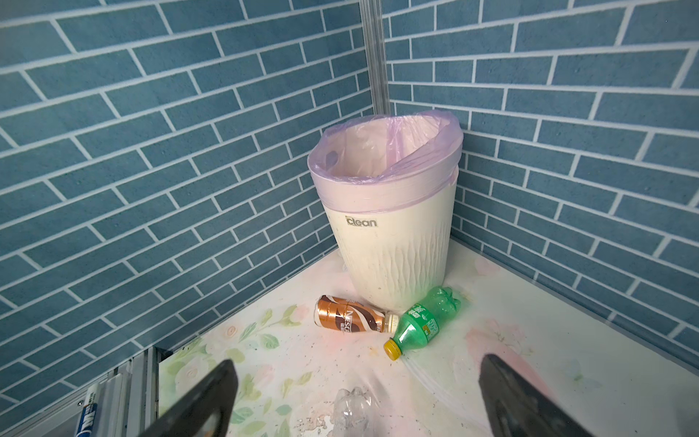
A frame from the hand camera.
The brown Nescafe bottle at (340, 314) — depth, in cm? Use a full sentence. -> The camera is separated from the brown Nescafe bottle at (340, 314) by 47.7 centimetres.
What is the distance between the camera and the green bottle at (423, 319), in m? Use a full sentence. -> From the viewpoint of this photo, the green bottle at (423, 319) is 0.432 metres away.
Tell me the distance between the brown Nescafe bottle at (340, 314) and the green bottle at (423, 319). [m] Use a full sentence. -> The estimated distance from the green bottle at (423, 319) to the brown Nescafe bottle at (340, 314) is 0.154 metres.
